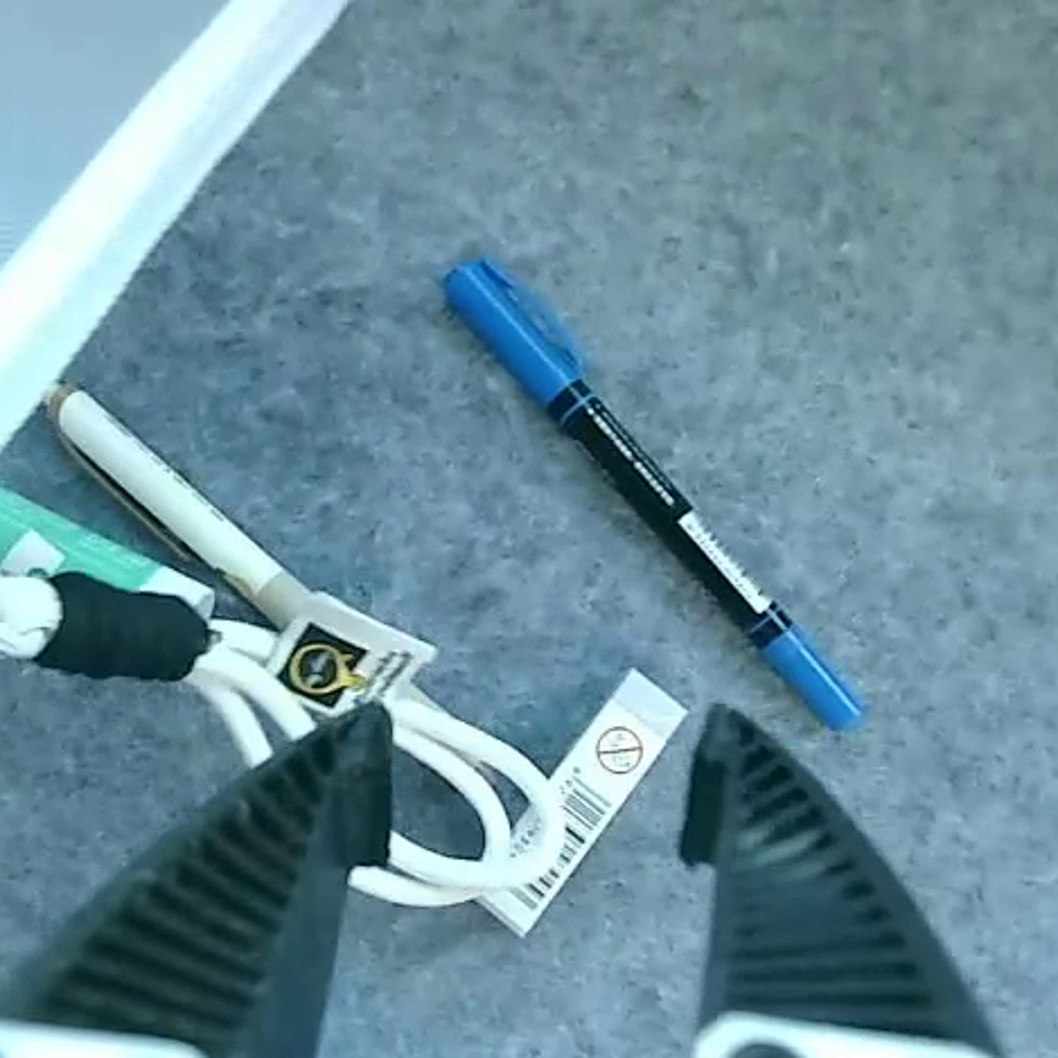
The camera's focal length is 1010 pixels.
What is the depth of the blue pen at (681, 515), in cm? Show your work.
Actual size ~ 14.1 cm
Edge pixels: (459, 266), (860, 714)
Size in pixels = sqrt((860 - 459)**2 + (714 - 266)**2) = 601 px
Depth = focal length * actual size / size in pixels = 1010 * 14.1 / 601 = 23.7 cm
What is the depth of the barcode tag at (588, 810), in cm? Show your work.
Actual size ~ 1.4 cm
Edge pixels: (555, 786), (608, 825)
Size in pixels = sqrt((608 - 555)**2 + (825 - 786)**2) = 66 px
Depth = focal length * actual size / size in pixels = 1010 * 1.4 / 66 = 21.4 cm
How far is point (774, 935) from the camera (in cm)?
8.8
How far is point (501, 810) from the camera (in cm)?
22.2
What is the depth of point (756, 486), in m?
0.249
